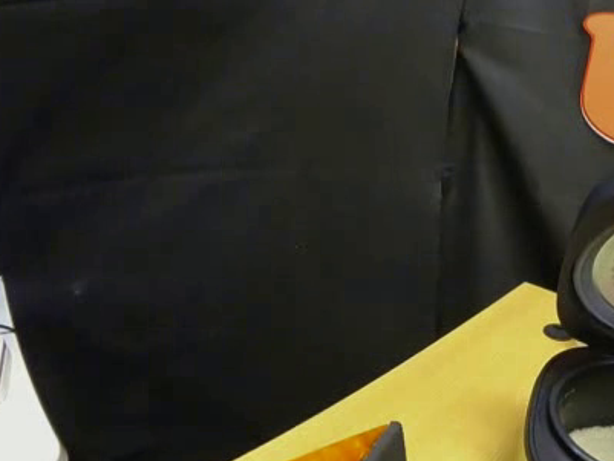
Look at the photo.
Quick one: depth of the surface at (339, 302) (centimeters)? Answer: 101.9
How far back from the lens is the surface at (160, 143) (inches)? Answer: 29.7
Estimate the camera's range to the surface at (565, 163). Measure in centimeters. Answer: 84.7
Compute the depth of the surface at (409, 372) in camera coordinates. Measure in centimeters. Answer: 64.1
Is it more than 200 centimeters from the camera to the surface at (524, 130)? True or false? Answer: False.
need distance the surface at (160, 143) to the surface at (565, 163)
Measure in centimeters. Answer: 75.3
